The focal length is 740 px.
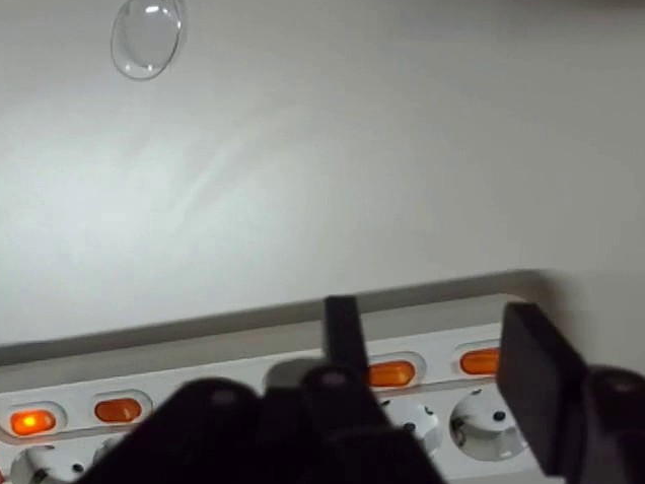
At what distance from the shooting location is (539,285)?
34.6 centimetres

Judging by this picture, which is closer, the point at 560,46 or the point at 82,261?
the point at 560,46

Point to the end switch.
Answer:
(481, 361)

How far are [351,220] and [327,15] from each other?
0.290 ft

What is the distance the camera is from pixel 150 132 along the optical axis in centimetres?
32.3

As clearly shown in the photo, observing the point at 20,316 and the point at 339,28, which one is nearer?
the point at 339,28

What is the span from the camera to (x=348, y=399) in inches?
4.77

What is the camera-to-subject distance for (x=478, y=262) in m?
0.342

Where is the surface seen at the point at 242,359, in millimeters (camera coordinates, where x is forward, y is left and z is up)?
(329, 36, -53)

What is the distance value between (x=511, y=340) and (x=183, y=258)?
208 mm

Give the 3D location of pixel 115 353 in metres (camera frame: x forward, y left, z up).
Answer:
(0.355, 0.100, -0.054)

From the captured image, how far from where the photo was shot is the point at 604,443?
10.8 centimetres

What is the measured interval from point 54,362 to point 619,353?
27.2 centimetres

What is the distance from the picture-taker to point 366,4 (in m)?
0.303

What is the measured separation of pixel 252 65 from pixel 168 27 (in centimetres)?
3.7

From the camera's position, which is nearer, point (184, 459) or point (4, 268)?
point (184, 459)

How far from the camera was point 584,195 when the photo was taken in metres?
0.330

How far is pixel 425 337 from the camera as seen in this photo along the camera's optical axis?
0.321 meters
